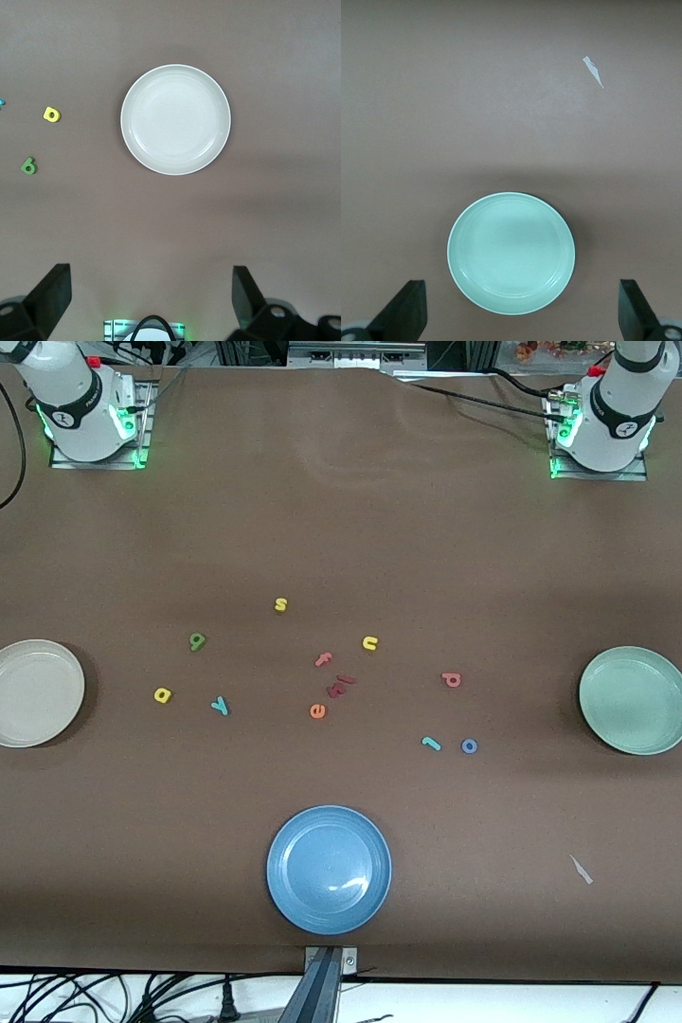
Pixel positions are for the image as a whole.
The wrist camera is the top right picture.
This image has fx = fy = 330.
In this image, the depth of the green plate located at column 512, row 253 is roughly 52.3 cm.
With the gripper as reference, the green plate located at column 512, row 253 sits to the left.
